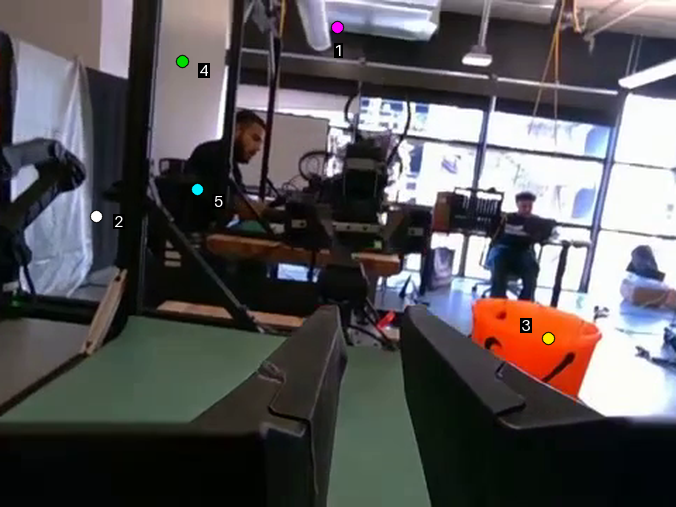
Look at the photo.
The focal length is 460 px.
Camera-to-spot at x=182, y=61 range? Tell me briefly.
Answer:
That's 3.96 m.
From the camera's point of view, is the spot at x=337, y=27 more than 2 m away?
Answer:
Yes
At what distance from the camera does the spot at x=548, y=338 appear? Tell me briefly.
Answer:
Close to 0.63 m.
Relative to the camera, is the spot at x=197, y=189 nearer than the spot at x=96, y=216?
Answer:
Yes
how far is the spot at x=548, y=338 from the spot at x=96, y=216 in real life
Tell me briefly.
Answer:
My estimate is 4.05 m.
